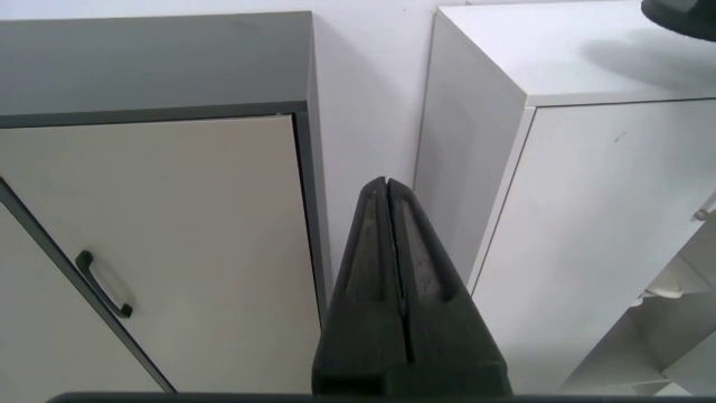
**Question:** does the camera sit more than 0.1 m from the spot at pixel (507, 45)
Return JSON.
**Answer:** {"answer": true}

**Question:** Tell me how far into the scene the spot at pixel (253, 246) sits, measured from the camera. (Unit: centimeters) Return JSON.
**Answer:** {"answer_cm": 35.0}

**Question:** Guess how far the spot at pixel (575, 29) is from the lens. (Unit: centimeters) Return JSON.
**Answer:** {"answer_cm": 38.3}

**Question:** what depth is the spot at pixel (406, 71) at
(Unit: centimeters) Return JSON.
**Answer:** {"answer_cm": 52.1}

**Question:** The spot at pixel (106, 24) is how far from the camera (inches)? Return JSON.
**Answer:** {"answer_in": 17.0}

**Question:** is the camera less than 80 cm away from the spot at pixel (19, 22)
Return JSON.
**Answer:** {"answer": true}

